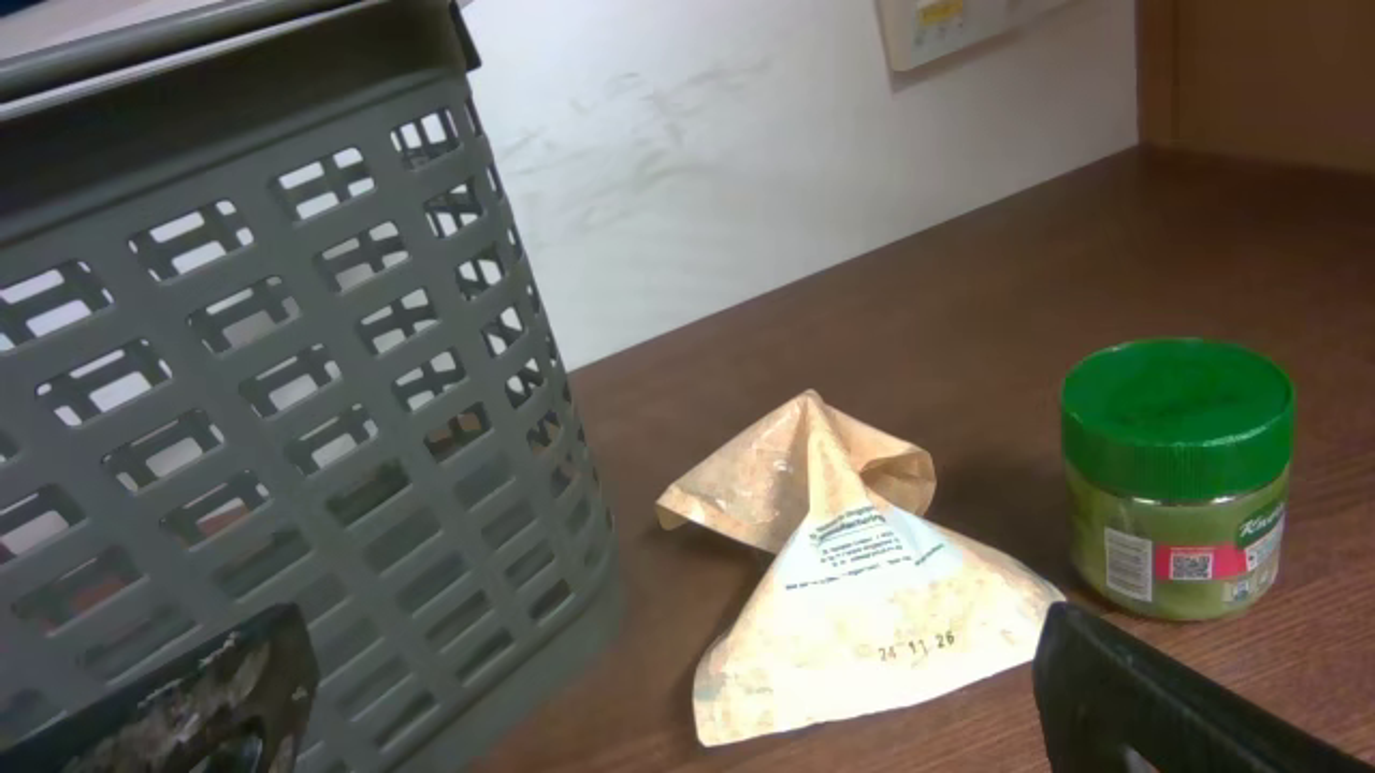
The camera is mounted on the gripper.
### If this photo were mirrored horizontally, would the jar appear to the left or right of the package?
left

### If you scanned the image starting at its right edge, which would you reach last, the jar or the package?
the package

